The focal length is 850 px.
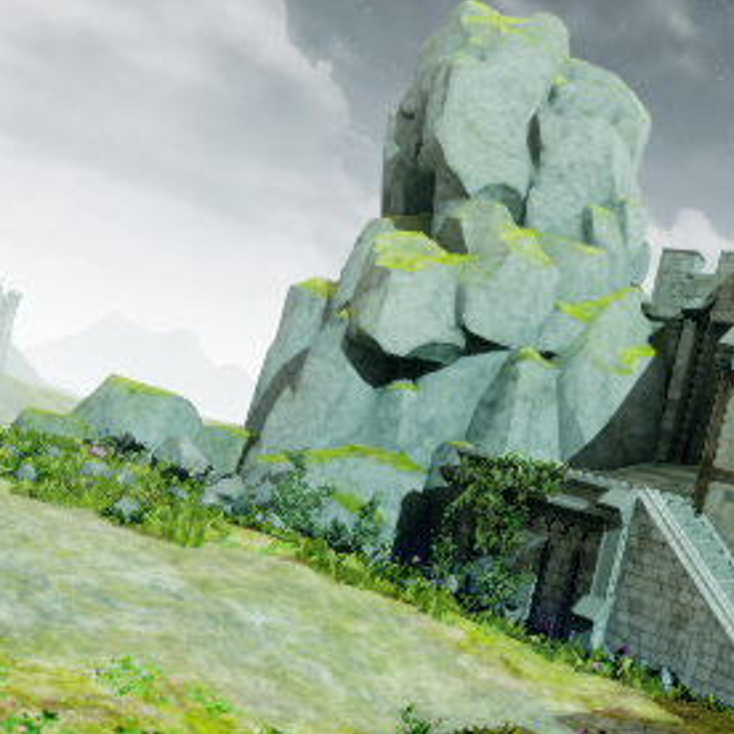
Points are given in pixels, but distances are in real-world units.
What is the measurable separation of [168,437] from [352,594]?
12.3m

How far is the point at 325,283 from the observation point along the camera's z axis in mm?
32876

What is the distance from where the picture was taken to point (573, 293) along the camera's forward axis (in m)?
26.1

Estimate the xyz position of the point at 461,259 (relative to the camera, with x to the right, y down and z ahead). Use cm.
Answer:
(290, -311, 2513)

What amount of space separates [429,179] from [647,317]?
350 inches

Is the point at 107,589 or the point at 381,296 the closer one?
the point at 107,589

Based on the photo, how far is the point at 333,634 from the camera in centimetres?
1368

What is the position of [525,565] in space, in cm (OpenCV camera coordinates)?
(383, 475, 1978)

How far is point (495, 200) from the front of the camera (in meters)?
28.4

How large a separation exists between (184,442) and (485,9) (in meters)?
23.6

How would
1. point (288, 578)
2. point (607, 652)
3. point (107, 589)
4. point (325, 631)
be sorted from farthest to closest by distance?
point (607, 652), point (288, 578), point (325, 631), point (107, 589)

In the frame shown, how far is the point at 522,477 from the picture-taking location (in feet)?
65.3

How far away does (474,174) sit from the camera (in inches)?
1110

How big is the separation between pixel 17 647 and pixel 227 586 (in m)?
4.44

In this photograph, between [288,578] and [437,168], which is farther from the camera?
[437,168]

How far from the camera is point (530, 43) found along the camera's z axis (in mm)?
30503

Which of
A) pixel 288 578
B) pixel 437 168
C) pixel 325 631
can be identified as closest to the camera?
pixel 325 631

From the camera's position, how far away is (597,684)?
15090 millimetres

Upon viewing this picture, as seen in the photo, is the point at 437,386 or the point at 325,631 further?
the point at 437,386

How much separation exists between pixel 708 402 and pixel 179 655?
62.3 ft

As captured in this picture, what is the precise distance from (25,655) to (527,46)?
26.0m

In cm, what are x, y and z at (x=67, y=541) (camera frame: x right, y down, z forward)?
(-431, 266, 1379)

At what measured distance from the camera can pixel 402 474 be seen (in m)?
23.9
